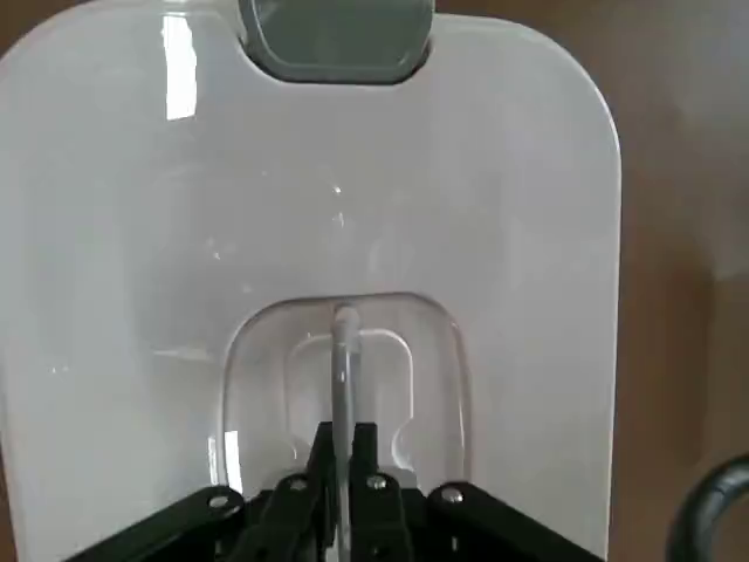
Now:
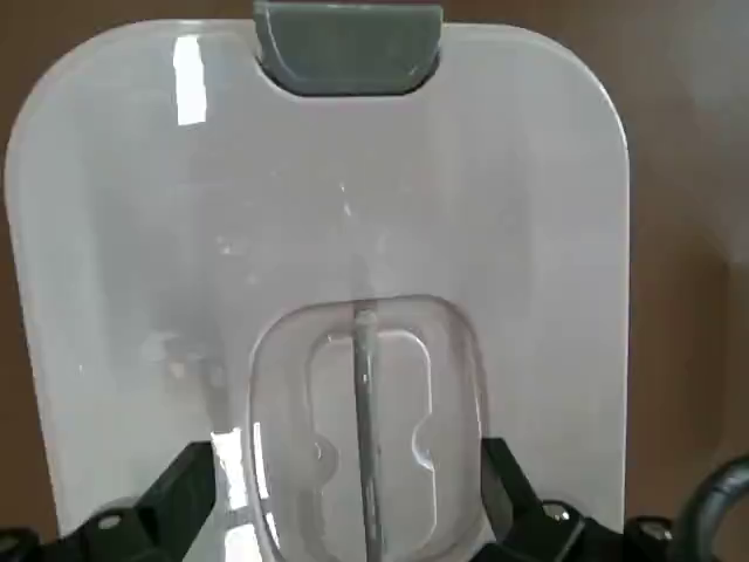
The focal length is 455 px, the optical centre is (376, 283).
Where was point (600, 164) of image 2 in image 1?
[592, 165]
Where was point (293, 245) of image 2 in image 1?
[273, 236]
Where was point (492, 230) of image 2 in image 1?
[479, 228]
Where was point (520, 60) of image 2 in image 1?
[513, 55]
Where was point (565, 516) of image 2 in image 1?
on the gripper
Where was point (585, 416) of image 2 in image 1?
[570, 421]
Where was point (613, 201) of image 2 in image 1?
[604, 203]
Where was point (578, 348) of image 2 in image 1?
[565, 352]
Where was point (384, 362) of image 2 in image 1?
[365, 360]
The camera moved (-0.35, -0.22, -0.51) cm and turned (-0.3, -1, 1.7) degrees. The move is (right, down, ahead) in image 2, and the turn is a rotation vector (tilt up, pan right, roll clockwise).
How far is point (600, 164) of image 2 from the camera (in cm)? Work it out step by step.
Same point in image 1: (592, 165)
Lens distortion: small
Without the rotation = (592, 165) rotated by (0.3, 1, -1.7) degrees = (598, 155)
Parallax in y = 155 − 164 = -9 px, too small to triangulate
Depth by eye ≈ 18.1 cm
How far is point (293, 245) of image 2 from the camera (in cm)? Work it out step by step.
Same point in image 1: (273, 236)
Lens distortion: small
Without the rotation = (273, 236) rotated by (0.3, 1, -1.7) degrees = (280, 237)
Parallax in x = 280 − 293 = -13 px
Pixels from centre = 280 − 376 = -96 px
Depth = (focal length × move right − pixels from centre × move ahead) ÷ parallax = (455 × (-0.35) − (-96) × (-0.51)) ÷ (-13) = (-159.25 − 48.96) ÷ (-13) = -208.21 ÷ (-13) = 16.0 cm
